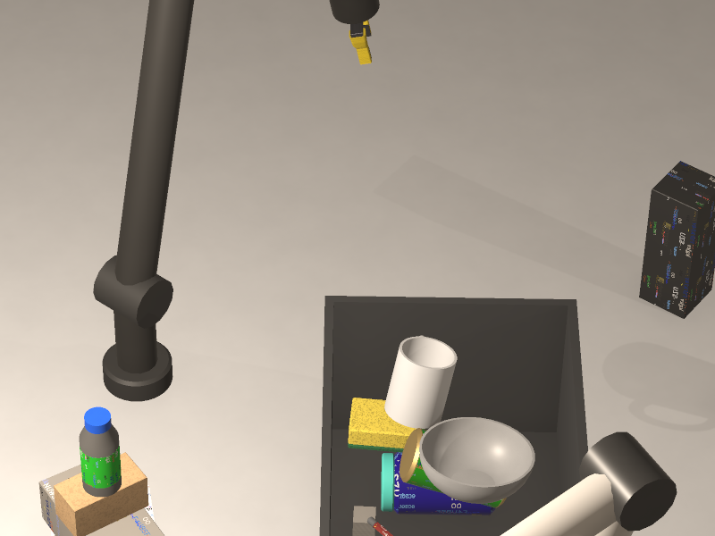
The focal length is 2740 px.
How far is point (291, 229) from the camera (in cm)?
368.1
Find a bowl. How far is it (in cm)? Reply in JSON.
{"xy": [475, 459], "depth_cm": 317.4}
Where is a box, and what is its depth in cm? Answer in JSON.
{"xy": [680, 241], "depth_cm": 348.5}
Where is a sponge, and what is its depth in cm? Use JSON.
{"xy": [375, 427], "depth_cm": 325.8}
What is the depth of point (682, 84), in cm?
392.3
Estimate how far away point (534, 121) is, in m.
3.86
